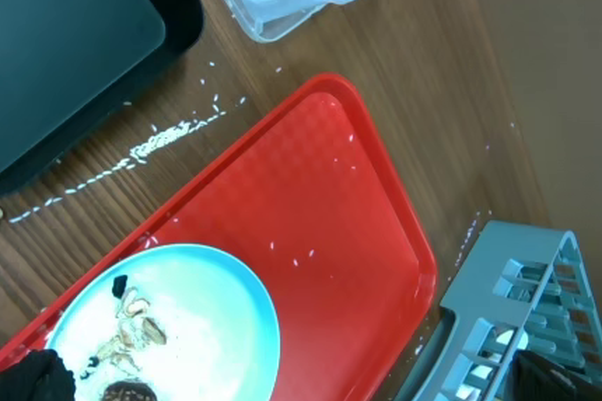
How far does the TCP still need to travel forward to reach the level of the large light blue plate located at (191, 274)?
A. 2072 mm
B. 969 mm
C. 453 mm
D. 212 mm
D. 212 mm
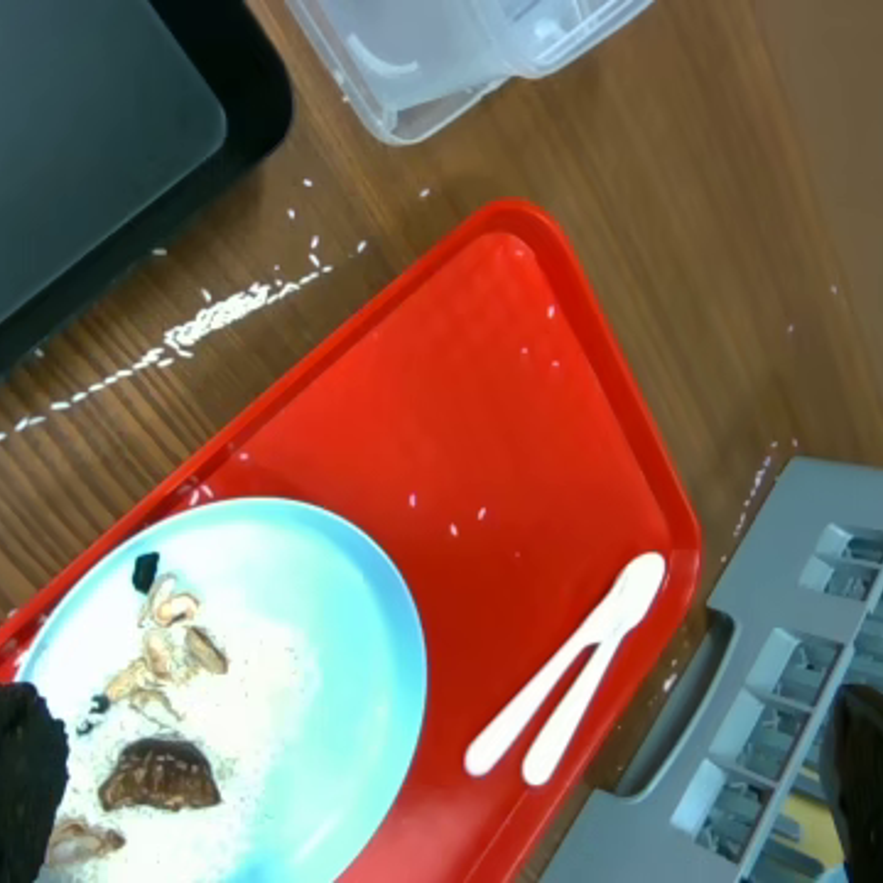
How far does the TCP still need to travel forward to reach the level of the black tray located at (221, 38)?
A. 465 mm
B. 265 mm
B. 265 mm
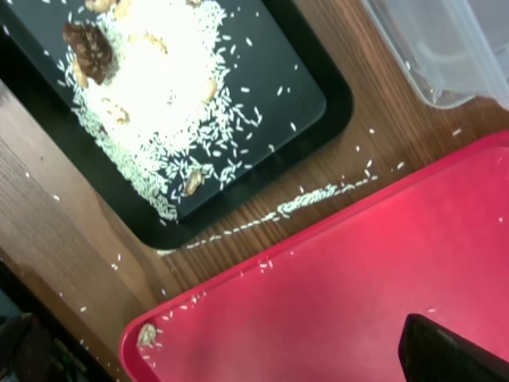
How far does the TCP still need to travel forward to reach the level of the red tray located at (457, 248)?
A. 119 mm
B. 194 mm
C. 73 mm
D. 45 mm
B. 194 mm
